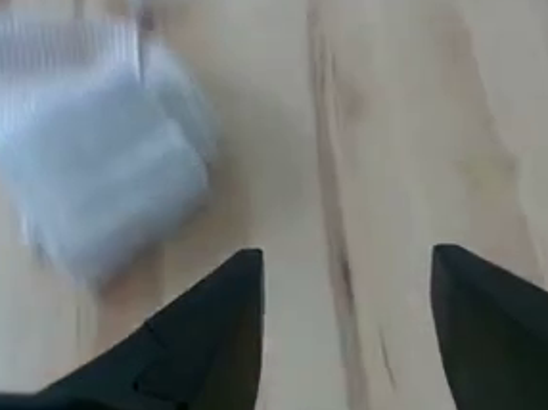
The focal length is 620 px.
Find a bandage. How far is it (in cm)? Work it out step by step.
Pixel: (85, 131)
Endpoints: (94, 20), (94, 286)
Size in the image = 286 - 20 = 266 px
Real size ~ 12.6 cm
Depth = focal length * real size / size in the image = 620 * 12.6 / 266 = 29.4 cm
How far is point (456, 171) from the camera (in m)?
0.317
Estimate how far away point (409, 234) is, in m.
0.301
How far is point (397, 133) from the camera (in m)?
0.327
